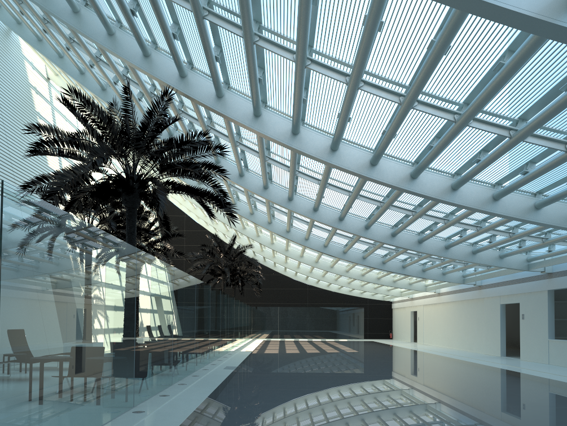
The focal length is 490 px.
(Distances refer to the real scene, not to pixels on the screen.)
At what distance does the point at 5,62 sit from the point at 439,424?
69.5ft

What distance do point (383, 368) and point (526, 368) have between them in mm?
4627

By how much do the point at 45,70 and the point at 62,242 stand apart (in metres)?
22.7

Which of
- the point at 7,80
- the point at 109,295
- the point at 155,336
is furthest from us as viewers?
the point at 7,80

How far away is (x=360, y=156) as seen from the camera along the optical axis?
1155 centimetres

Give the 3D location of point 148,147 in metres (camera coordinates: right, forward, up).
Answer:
(-3.14, 11.93, 1.49)

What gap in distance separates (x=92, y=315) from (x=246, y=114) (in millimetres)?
6753

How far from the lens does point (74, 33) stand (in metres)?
14.0

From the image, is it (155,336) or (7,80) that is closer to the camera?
(155,336)

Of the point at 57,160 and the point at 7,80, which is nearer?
the point at 7,80

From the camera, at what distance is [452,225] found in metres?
14.2

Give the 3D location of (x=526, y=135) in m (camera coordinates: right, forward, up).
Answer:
(3.87, 8.22, 1.21)

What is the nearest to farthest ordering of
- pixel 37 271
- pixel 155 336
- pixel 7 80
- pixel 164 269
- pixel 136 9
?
pixel 37 271 < pixel 155 336 < pixel 164 269 < pixel 136 9 < pixel 7 80

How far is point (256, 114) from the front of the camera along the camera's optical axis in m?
11.6

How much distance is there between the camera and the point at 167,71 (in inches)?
471

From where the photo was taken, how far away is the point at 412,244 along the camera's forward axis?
56.7 ft

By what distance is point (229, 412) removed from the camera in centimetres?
752

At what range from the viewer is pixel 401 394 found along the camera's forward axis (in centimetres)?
969

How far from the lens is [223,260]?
42.1 metres

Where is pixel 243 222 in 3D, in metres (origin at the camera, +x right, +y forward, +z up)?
(-2.26, 28.09, -0.55)

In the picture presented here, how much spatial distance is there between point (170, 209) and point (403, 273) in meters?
25.3

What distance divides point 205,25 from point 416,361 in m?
14.1
